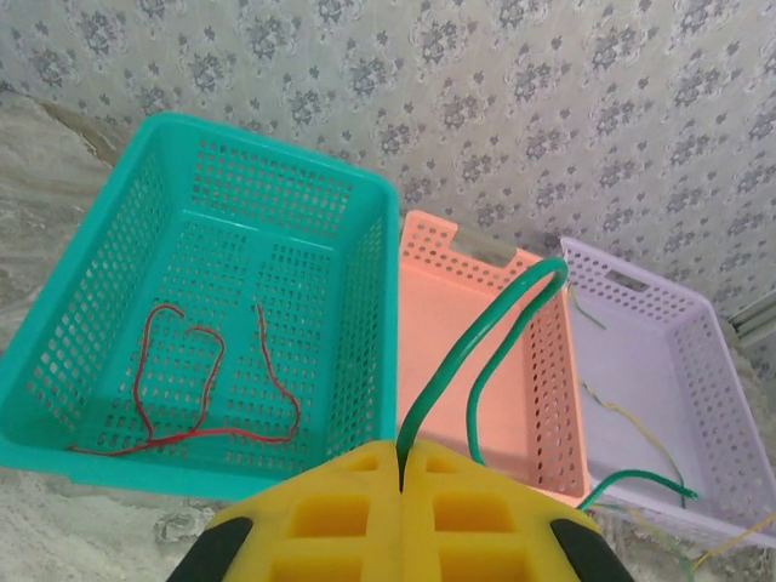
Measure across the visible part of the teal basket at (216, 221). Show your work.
True span ≈ 26.3 cm
Edges: (44, 288), (397, 331)
Span in the image = √((397 − 44)² + (331 − 288)²) = 356 px
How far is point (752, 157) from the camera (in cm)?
60.1
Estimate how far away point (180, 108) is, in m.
0.581
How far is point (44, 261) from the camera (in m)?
0.446
